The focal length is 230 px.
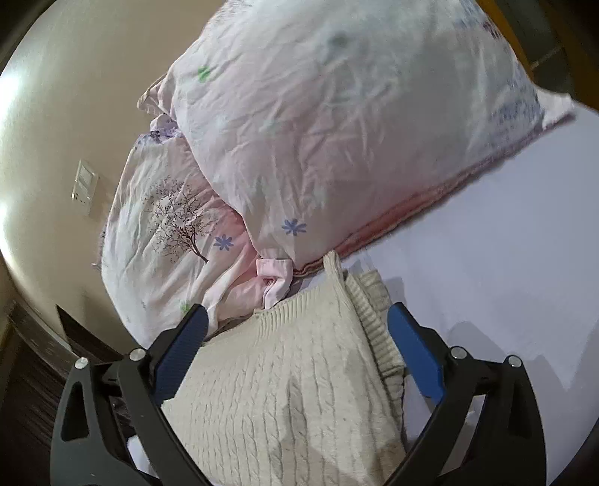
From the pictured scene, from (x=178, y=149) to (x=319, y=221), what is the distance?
226mm

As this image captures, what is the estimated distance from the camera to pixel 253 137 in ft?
0.69

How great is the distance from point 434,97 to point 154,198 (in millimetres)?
371

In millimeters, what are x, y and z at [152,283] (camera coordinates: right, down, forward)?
(-242, 50, 318)

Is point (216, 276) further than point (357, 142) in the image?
Yes

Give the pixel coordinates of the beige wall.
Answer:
[56,150]

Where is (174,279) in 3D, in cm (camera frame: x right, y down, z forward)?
(-19.9, 4.2, 32.1)

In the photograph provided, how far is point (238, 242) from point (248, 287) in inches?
2.49

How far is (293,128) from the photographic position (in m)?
0.20

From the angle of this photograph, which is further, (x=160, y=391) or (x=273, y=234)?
(x=273, y=234)

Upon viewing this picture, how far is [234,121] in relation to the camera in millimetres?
204

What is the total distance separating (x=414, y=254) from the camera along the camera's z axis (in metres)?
0.19

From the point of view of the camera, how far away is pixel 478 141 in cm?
16.2

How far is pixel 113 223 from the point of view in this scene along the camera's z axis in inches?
13.24

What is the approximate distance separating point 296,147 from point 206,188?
14.6 cm

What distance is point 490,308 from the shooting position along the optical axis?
11.5 centimetres

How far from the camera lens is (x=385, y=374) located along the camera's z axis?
0.434 ft

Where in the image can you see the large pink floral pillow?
(337,131)

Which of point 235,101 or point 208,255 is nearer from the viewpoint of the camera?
point 235,101
